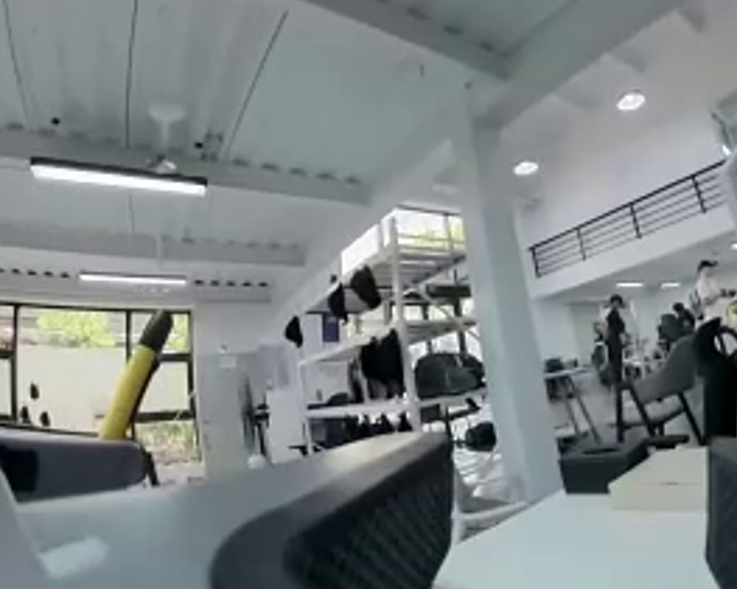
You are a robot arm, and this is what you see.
distance from camera to the point at (413, 276), in cm? Digits only.
299
How much more distant from the viewpoint is the point at (217, 281) than the point at (393, 172), in cm? Digits only.
287
In this picture, how far from the camera is the point at (332, 183), in cm? Digits only.
374
Give me the depth of the point at (340, 155). Measure in cm. Digits only.
340
The point at (250, 127) — depth, in cm? Digits only.
299
i need the depth for the point at (284, 96)
Measure in cm. Digits only.
267
